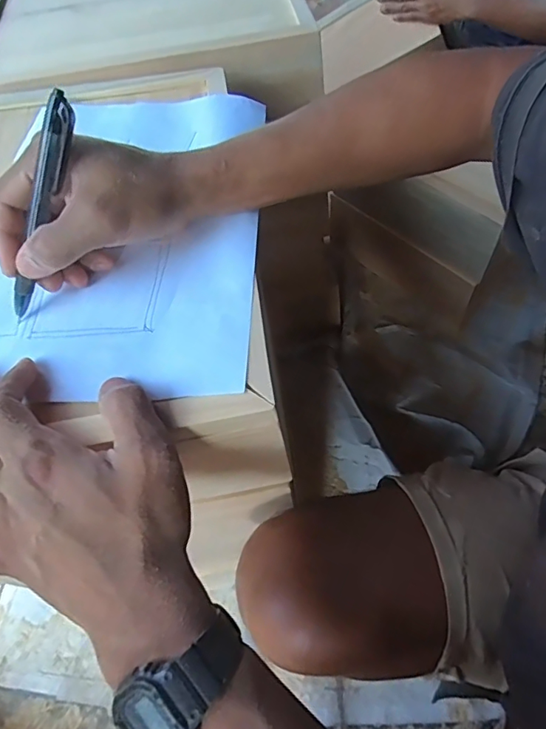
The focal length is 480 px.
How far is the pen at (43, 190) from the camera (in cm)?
28.2
